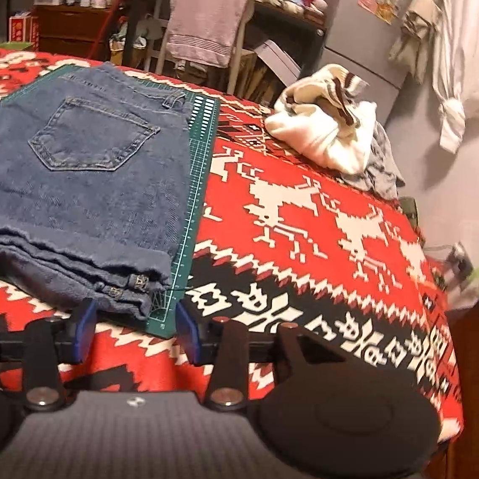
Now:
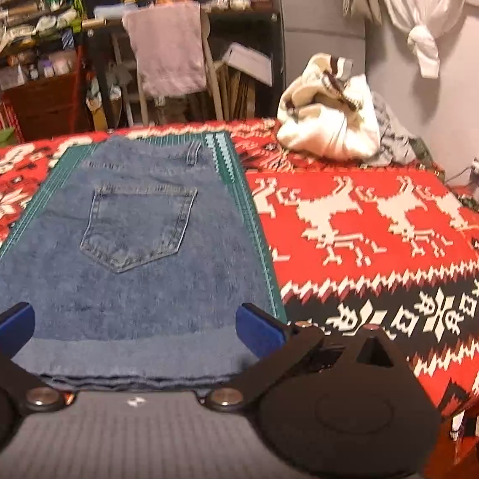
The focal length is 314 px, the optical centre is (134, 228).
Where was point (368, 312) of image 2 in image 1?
[281, 304]
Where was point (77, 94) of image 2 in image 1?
[103, 32]
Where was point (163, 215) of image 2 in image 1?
[117, 138]
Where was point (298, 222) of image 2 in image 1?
[246, 195]
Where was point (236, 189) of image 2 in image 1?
[199, 145]
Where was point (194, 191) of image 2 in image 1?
[156, 129]
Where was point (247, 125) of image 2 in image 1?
[242, 104]
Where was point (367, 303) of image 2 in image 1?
[284, 295]
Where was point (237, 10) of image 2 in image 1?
[288, 12]
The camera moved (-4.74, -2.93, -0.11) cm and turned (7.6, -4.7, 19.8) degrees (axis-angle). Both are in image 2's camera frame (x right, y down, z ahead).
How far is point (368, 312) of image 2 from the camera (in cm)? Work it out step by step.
Match in image 1: (281, 304)
Lens distortion: too large to triangulate
Depth by eye: about 19.9 cm
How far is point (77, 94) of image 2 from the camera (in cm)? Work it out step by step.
Match in image 1: (103, 32)
Lens distortion: too large to triangulate
Depth by eye: about 163.4 cm
